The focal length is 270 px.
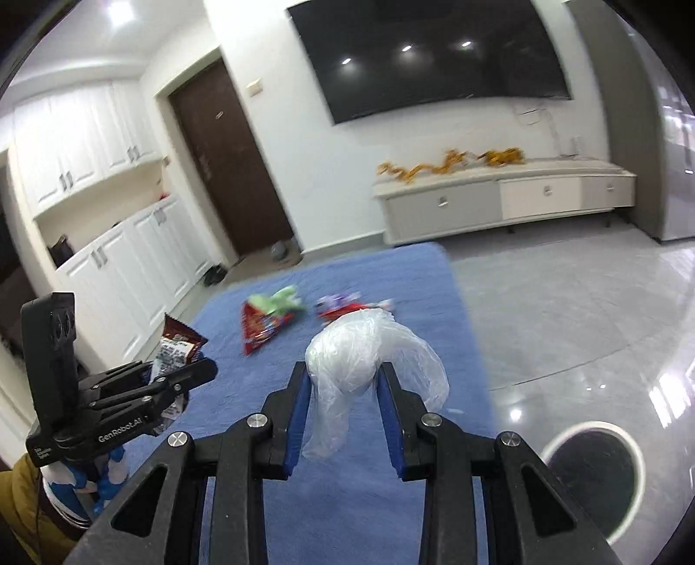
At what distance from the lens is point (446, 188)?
3.747 feet

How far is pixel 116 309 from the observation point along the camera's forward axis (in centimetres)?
130.6

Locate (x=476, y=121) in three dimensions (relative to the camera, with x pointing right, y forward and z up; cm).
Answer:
(75.4, 111.1, 101.7)

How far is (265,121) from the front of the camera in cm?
128.3

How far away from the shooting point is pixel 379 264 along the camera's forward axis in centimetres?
49.1

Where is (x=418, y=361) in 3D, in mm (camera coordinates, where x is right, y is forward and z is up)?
(37, 123, -28)

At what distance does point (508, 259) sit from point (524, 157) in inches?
24.34

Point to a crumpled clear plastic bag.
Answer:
(365,361)

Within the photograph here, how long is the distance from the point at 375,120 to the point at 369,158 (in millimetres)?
232

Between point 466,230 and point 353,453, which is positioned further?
point 466,230

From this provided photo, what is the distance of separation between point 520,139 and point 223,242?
2573mm

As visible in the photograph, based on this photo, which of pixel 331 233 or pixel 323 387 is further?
pixel 331 233

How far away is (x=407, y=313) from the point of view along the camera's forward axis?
0.359 m

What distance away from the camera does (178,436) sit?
0.219 feet

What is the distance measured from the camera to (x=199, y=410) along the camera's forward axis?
330mm

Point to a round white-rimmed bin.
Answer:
(594, 469)

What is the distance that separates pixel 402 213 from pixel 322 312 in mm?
1027

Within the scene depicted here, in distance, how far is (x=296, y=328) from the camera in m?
0.416

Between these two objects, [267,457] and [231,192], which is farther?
[231,192]
